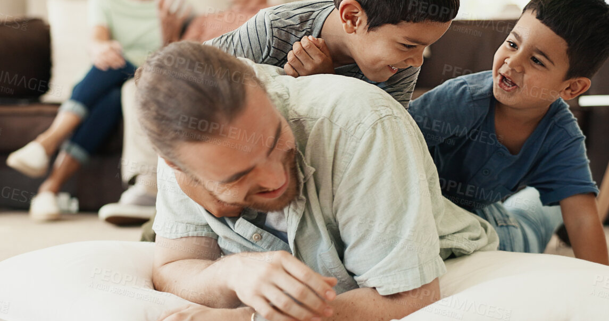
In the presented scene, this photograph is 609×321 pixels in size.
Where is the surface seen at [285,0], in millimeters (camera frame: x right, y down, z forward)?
(-207, -1709, 8606)

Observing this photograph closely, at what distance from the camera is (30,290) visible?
1253mm

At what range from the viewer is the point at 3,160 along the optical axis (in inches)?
131

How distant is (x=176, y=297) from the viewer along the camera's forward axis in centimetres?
120

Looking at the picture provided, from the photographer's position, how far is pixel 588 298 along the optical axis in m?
1.15

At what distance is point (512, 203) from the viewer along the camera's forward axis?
200cm

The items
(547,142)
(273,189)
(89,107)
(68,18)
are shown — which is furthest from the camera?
(68,18)

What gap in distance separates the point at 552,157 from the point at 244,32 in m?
0.69

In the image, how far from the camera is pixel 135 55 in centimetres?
338

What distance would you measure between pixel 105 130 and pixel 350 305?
2.26 metres

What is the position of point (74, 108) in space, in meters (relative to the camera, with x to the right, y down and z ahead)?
(-0.90, -0.20, 3.11)

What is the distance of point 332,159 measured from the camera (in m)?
1.12

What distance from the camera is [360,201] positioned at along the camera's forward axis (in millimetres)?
1097

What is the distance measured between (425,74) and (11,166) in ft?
5.59

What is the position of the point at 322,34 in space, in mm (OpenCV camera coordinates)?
(31, -230, 1476)

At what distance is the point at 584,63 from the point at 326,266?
0.72m

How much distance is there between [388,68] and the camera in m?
1.38

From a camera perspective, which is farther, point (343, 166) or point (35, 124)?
point (35, 124)

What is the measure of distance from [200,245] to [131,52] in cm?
228

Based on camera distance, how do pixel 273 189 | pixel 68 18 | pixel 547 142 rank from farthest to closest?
pixel 68 18 → pixel 547 142 → pixel 273 189

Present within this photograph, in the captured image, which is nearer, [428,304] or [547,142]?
[428,304]

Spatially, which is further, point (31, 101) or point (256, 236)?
point (31, 101)

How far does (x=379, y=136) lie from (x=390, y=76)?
352mm
